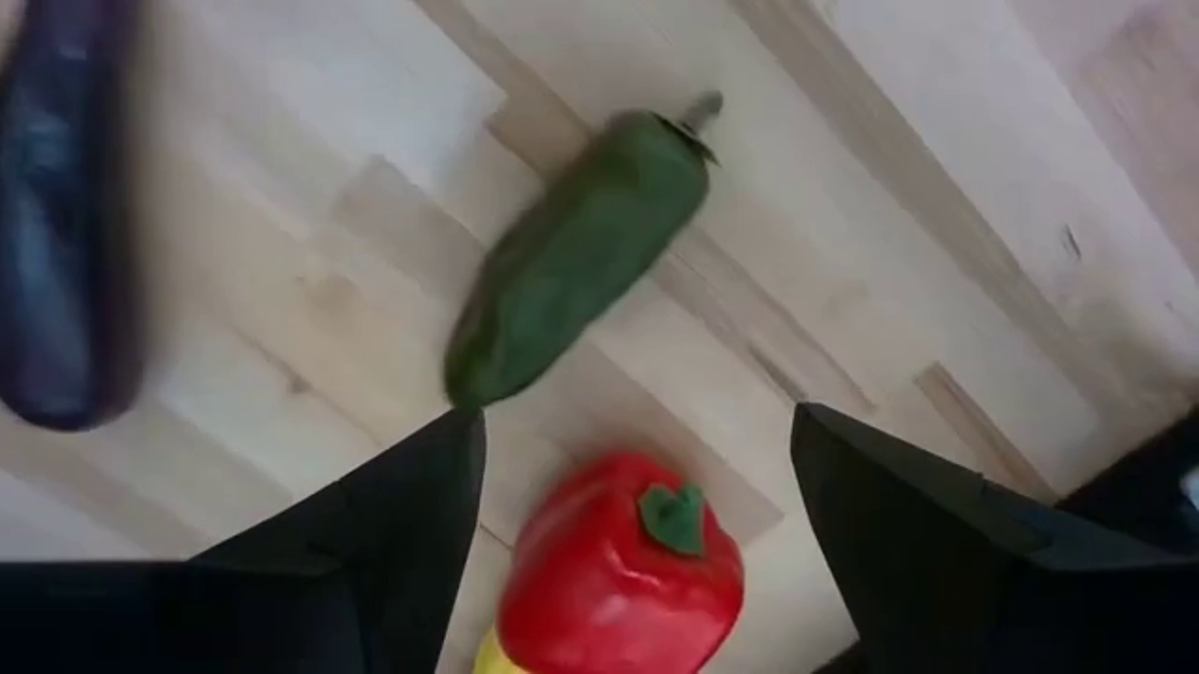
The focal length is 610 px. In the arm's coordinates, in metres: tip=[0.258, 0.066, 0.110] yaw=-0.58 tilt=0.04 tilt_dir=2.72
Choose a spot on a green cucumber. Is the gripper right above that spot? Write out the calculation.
Green cucumber: at (572, 251)
Where the gripper would land: (644, 289)
Gap right in the image: about -0.023 m
Gap up in the image: about 0.013 m
Image right, in the arm's axes = (cos(yaw), sin(yaw)) = (cos(-0.58), sin(-0.58)) = (0.836, -0.548)
Image up, in the arm's axes = (-sin(yaw), cos(yaw)) = (0.548, 0.836)
Move = gap right * image right + gap up * image up = -0.023 * (0.836, -0.548) + 0.013 * (0.548, 0.836) = (-0.012, 0.023) m
Target = tip + move = (0.258, 0.066) + (-0.012, 0.023) = (0.246, 0.089) m
Distance to move = sqrt((-0.012)^2 + 0.023^2) = 0.026 m
Lined up (within 0.02 m)? 0.026 >= 0.02, so no
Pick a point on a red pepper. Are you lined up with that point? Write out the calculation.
Red pepper: at (619, 573)
Where the gripper would land: (644, 289)
Gap right in the image: about -0.006 m
Gap up in the image: about -0.080 m
Image right, in the arm's axes = (cos(yaw), sin(yaw)) = (cos(-0.58), sin(-0.58)) = (0.836, -0.548)
Image up, in the arm's axes = (-sin(yaw), cos(yaw)) = (0.548, 0.836)
Move = gap right * image right + gap up * image up = -0.006 * (0.836, -0.548) + (-0.080) * (0.548, 0.836) = (-0.049, -0.064) m
Target = tip + move = (0.258, 0.066) + (-0.049, -0.064) = (0.209, 0.002) m
Distance to move = sqrt((-0.049)^2 + (-0.064)^2) = 0.081 m
Lined up (within 0.02 m)? 0.081 >= 0.02, so no
